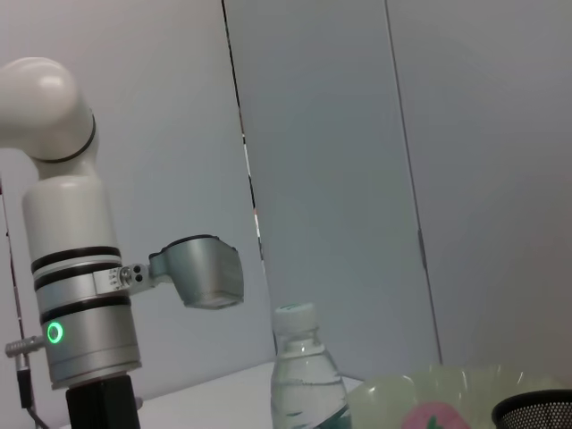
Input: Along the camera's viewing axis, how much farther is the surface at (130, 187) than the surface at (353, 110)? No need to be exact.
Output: 6 in, approximately.
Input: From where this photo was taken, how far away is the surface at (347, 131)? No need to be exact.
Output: 29 in or so.
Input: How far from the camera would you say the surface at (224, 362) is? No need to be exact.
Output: Roughly 37 in.
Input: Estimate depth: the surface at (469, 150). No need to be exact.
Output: Roughly 23 in.
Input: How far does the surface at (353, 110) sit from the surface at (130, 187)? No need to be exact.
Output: Roughly 15 in in a straight line.
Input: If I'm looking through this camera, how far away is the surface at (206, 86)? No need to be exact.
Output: It's about 37 in away.
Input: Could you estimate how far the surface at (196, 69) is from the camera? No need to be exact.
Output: The camera is 37 in from the surface at (196, 69).
